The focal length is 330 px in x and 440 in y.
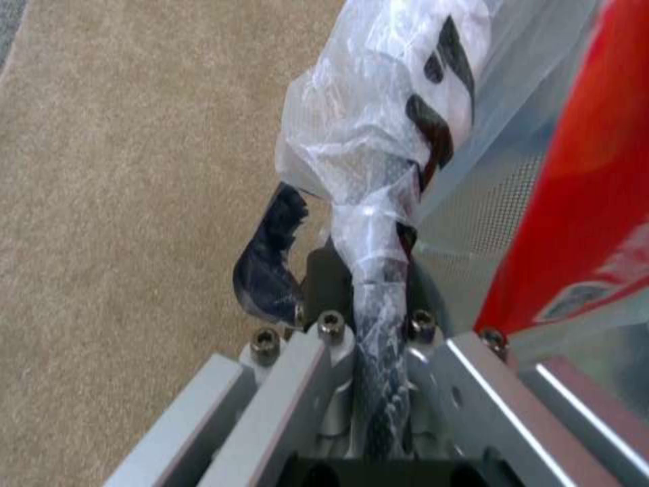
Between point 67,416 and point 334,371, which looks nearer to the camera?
point 334,371

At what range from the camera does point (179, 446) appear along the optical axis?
66 mm

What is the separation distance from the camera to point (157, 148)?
42.1cm

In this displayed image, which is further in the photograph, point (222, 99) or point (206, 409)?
point (222, 99)

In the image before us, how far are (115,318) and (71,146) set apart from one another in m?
0.176

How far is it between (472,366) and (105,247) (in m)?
0.417

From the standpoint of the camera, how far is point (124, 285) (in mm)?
372

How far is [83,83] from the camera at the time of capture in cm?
42.4

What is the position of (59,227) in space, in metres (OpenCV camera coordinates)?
(-0.304, -0.016, 0.375)

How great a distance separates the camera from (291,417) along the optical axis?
71 millimetres

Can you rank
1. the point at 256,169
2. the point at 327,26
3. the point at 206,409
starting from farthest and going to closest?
the point at 327,26 > the point at 256,169 > the point at 206,409

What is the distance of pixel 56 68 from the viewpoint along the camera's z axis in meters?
0.422

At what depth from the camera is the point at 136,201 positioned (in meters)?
0.399

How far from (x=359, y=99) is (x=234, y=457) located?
0.092 meters

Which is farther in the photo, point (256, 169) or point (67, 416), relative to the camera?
point (256, 169)

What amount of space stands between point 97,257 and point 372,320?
386 millimetres

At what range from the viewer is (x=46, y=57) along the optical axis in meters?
0.424

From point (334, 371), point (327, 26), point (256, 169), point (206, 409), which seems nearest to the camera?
point (206, 409)

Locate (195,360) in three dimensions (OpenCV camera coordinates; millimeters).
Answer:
(-144, 96, 368)

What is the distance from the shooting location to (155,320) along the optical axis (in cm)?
37.0

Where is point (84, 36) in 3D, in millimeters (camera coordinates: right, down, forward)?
(-324, -213, 442)

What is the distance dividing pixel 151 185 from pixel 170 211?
1.37 inches

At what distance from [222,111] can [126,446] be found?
322mm
